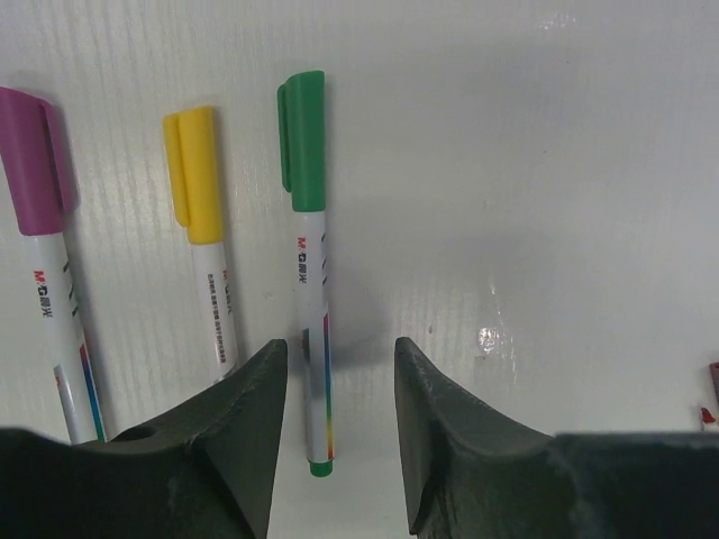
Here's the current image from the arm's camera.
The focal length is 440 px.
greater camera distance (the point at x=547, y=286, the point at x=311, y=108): the point at x=547, y=286
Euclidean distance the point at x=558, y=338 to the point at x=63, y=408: 18.0 centimeters
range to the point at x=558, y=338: 17.1 centimeters
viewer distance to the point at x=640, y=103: 15.2 centimeters
